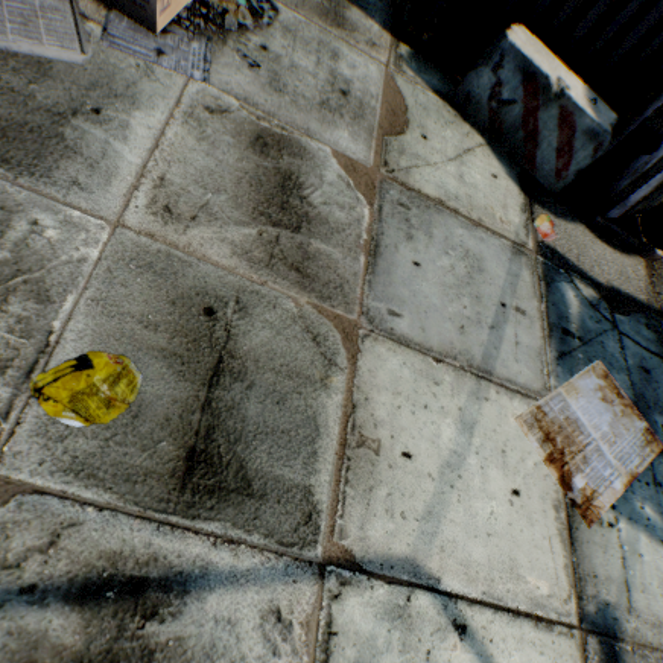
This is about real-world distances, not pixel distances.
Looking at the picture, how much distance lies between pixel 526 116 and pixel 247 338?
4910 millimetres

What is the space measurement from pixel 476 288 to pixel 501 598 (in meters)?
2.84

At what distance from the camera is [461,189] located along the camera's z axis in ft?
19.0

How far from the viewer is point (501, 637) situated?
311 centimetres

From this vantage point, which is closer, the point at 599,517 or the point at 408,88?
the point at 599,517

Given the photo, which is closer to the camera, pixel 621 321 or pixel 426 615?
pixel 426 615

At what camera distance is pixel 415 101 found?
250 inches

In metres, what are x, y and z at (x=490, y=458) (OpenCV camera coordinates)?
(1.27, 1.04, 3.90)

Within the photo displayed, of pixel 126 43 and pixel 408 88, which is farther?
pixel 408 88

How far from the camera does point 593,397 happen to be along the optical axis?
16.2 feet

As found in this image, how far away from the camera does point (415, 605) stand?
2.96 metres

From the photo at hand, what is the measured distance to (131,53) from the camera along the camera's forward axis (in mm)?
4451

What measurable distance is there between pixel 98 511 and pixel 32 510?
312 millimetres

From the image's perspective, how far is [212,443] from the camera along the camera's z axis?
2.92 metres

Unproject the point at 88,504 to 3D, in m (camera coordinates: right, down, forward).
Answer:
(-1.30, 0.93, 2.43)

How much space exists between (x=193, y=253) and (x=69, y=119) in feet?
4.56

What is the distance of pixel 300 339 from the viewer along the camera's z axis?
3.66 metres

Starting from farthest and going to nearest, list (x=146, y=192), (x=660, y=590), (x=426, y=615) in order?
(x=660, y=590), (x=146, y=192), (x=426, y=615)

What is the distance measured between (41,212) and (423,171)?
387 cm

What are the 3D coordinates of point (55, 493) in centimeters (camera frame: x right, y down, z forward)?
(-146, 86, 238)

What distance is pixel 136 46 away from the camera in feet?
14.9

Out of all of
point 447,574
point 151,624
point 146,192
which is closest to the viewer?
point 151,624

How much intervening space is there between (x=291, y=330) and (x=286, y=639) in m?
2.07
